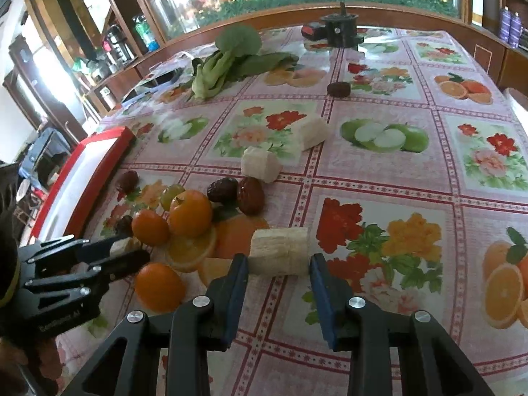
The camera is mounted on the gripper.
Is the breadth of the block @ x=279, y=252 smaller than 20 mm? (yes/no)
No.

